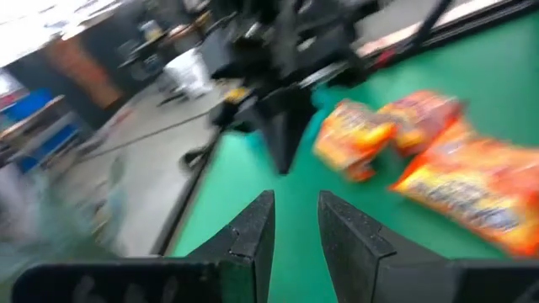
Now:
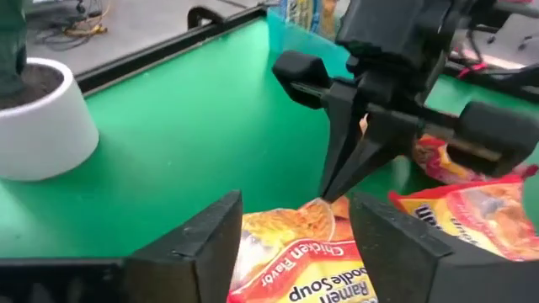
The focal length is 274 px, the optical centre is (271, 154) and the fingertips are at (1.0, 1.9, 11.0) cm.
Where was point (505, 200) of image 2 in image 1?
[461, 136]
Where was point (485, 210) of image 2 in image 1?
[453, 153]
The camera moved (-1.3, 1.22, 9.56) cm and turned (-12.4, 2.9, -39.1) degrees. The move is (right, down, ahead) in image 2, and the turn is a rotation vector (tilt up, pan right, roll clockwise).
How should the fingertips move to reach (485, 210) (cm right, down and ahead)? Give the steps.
Match in image 1: (453, 153)
Lens distortion: small
With the camera's turn undone = (453, 153) rotated by (12.4, -2.9, 39.1) degrees = (412, 205)
Parallax in x = 412 - 485 = -73 px
Pixels from centre = 412 - 271 = 141 px
Depth = (focal length * move right - pixels from centre * move ahead) / parallax = (274 * (-1.3) - 141 * 9.56) / (-73) = (-356.2 - 1347.96) / (-73) = -1704.16 / (-73) = 23.3 cm
Right of the camera ≈ 18.4 cm
Down from the camera ≈ 4.9 cm
From the fingertips = (right, down, depth) - fingertips = (18.4, 4.9, 23.3) - (1.0, 1.9, 11.0) = (17.4, 3.0, 12.3) cm
Between the fingers? no
